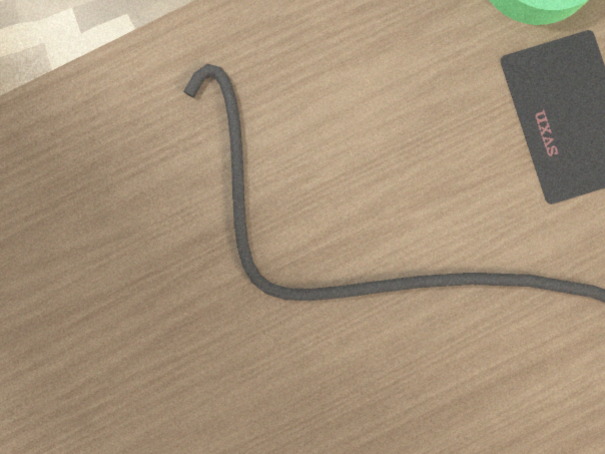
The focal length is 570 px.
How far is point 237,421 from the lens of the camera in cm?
30.4

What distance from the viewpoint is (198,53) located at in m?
0.314

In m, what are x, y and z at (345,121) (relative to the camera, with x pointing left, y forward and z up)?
(-0.023, 0.312, 0.058)

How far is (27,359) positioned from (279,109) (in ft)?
0.634

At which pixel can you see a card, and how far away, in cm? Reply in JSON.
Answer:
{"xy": [567, 115], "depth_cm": 31.0}

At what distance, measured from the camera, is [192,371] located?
0.306 meters

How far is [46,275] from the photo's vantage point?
0.309 m

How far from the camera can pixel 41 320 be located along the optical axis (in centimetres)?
30.8

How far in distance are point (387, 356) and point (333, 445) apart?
5.6 cm

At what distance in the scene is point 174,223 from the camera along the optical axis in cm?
31.0

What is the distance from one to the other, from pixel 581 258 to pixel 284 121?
0.584 ft

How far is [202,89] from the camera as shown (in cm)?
31.3

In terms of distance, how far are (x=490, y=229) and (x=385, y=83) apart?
9.8 centimetres

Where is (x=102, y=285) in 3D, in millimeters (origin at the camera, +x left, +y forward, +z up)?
(109, 308, -32)

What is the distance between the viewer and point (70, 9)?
1.039 ft
